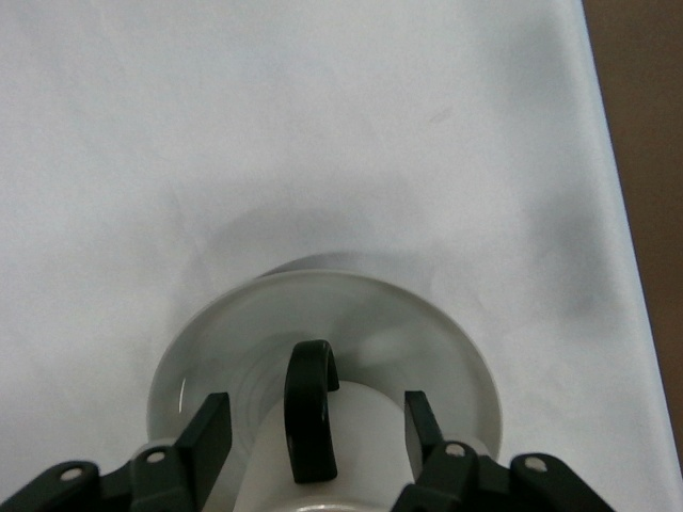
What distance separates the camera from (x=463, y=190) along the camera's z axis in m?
0.199

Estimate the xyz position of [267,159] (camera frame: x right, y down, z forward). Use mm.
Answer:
(-37, -47, 199)

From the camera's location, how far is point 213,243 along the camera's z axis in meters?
0.209

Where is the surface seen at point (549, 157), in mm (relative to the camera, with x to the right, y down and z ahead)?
(97, -48, 194)

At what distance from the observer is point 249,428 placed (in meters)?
0.225

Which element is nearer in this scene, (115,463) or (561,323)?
(561,323)

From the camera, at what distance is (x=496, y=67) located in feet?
0.609

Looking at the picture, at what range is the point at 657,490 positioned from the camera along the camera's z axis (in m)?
0.234

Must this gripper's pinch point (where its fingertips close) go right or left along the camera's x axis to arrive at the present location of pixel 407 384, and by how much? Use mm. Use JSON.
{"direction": "right", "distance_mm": 44}

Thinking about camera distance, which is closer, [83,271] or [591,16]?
[591,16]

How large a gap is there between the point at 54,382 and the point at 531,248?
0.268 m

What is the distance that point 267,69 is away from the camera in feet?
0.621

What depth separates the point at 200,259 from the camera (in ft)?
0.694

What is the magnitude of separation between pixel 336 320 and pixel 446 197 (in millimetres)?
82

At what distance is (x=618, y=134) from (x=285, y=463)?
0.207 metres

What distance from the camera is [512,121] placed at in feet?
0.627

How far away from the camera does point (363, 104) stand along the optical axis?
191 mm

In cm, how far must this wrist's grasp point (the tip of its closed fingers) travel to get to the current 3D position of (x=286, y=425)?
2.3

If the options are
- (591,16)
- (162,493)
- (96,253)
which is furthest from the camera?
(96,253)

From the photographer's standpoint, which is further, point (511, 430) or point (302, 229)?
point (511, 430)

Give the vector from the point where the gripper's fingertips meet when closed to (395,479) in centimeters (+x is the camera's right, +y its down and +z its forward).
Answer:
(3.0, 2.5, -0.7)

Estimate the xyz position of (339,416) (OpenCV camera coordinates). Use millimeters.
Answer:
(-2, 72, 186)

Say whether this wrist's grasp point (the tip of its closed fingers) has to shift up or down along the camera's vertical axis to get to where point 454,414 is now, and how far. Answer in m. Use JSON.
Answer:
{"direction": "down", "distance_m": 0.023}

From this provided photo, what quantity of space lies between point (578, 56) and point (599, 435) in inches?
7.81

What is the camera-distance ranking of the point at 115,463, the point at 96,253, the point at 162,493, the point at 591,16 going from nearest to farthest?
1. the point at 162,493
2. the point at 591,16
3. the point at 96,253
4. the point at 115,463

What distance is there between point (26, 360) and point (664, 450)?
0.359 metres

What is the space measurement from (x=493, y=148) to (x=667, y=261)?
0.352 feet
